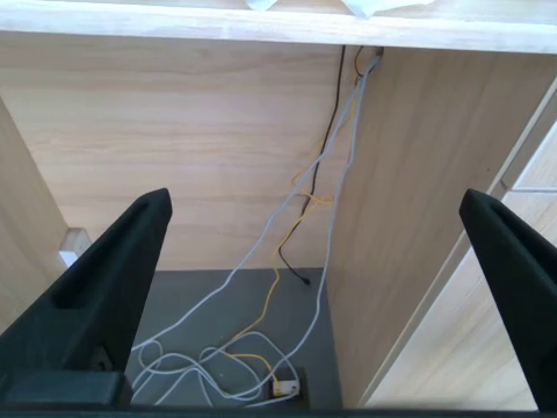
> Is it the spot at [513, 164] or the spot at [347, 366] that's farther from the camera? Answer in JSON.
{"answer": "spot at [347, 366]"}
> Judge whether the spot at [536, 203] lies more than 25cm away from the camera. Answer in JSON.
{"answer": true}
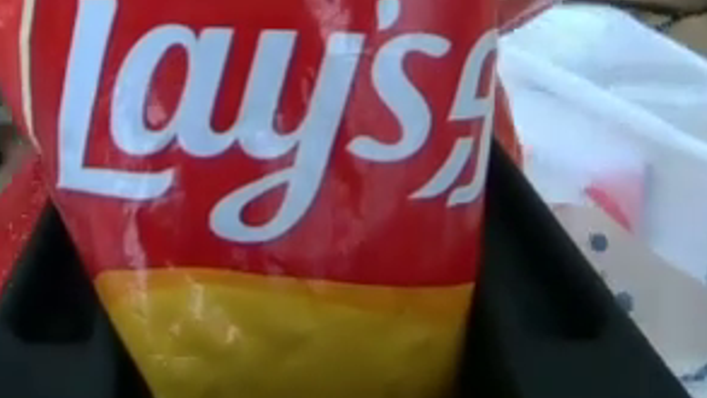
> Judge whether the spot at [524, 85] lies more than 70cm away from the camera. Answer in JSON.
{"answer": false}
